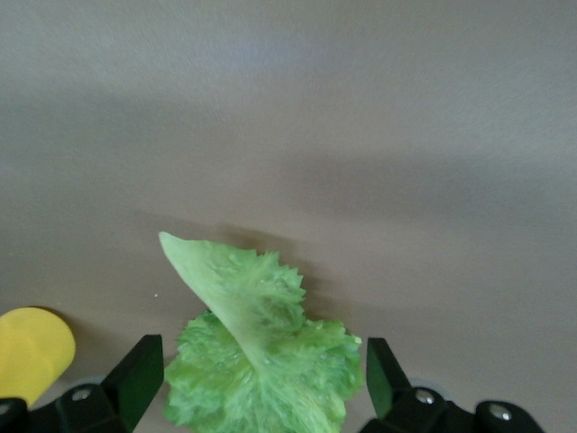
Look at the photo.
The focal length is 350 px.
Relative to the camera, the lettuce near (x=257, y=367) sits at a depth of 0.18 m.
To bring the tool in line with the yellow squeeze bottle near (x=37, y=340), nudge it left.
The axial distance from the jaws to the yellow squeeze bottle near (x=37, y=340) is 0.02 m.
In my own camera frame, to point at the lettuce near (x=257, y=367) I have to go down.
